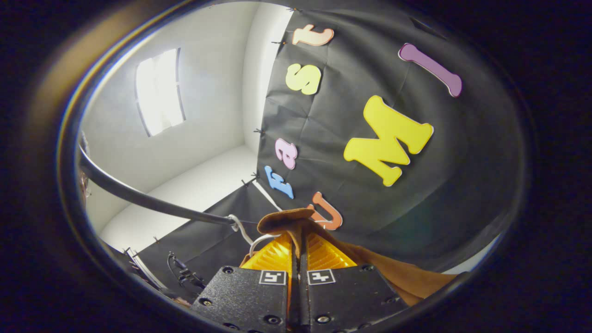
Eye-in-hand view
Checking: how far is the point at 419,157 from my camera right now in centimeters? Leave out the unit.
42.4
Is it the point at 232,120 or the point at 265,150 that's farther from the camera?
point at 232,120
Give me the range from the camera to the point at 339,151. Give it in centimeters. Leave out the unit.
71.6
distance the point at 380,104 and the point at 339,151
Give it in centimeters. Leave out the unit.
33.4
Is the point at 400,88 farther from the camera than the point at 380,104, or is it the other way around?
point at 380,104
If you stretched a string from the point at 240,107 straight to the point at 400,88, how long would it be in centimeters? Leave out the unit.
233.8
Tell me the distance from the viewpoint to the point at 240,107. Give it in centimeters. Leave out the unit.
212.0
